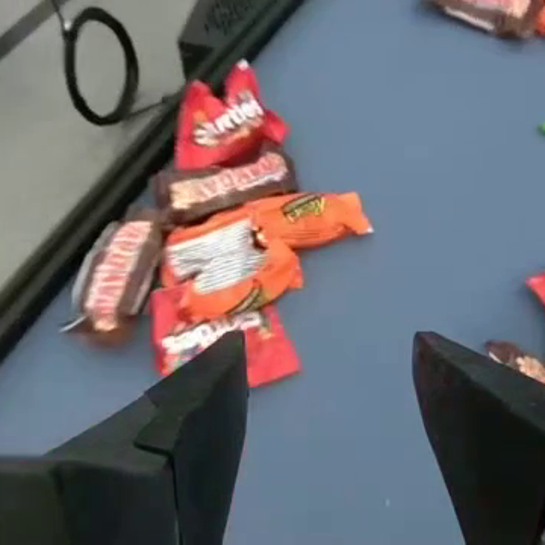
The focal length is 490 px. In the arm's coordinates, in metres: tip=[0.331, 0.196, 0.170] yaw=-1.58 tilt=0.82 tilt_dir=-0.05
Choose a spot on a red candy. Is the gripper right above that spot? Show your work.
Red candy: pixel (224, 129)
Where the gripper would land: (291, 459)
Gap right in the picture ≈ -0.045 m
Gap up in the picture ≈ 0.199 m
Picture right, in the arm's axes = (cos(yaw), sin(yaw)) = (cos(-1.58), sin(-1.58)) = (-0.009, -1.000)
Picture up, in the arm's axes = (-sin(yaw), cos(yaw)) = (1.000, -0.009)
Move = gap right * picture right + gap up * picture up = -0.045 * (-0.009, -1.000) + 0.199 * (1.000, -0.009) = (0.199, 0.043) m
New position = tip + move = (0.331, 0.196) + (0.199, 0.043) = (0.530, 0.239) m
Length of the move = sqrt(0.199^2 + 0.043^2) = 0.204 m
Lined up (within 0.02 m)? 0.204 >= 0.02, so no
